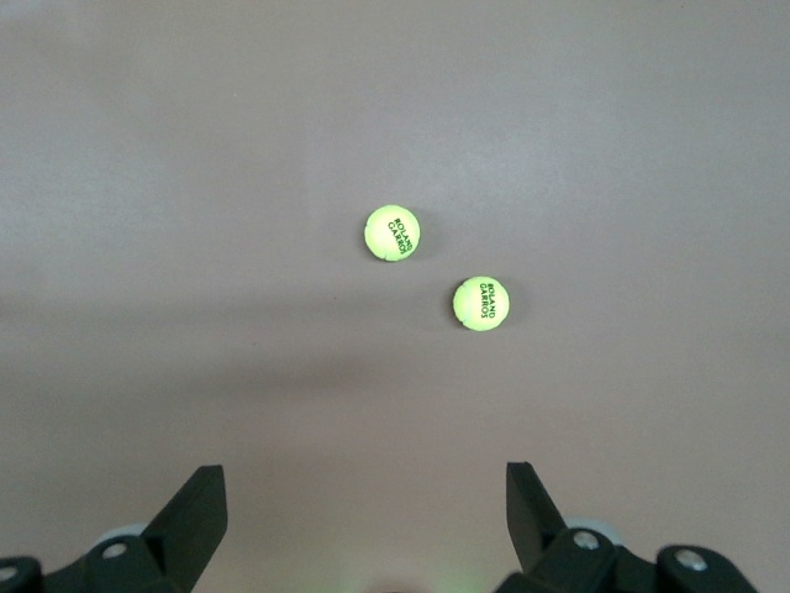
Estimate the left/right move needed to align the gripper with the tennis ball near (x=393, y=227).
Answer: 9 mm right or so.
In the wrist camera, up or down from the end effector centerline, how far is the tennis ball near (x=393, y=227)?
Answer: Roughly 96 mm up.
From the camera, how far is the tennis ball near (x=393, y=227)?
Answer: Looks like 571 mm.
